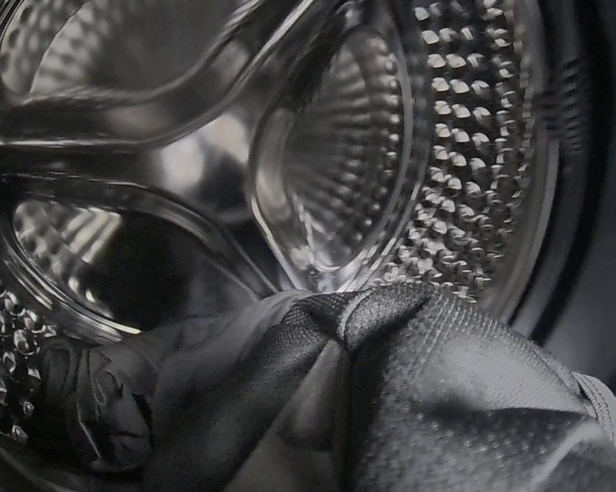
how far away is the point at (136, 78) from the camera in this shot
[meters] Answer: 0.200 m
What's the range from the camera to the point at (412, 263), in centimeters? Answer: 36.2 cm
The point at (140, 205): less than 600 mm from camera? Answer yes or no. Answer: Yes
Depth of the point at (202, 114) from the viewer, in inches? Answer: 8.7 in
